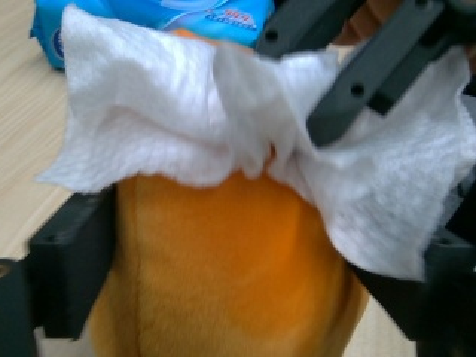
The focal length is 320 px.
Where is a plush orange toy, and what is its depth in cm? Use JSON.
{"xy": [232, 284], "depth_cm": 8.5}
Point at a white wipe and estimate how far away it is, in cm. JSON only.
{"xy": [185, 106], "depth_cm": 7.8}
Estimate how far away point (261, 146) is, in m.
0.079
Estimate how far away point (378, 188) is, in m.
0.073
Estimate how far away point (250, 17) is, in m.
0.255
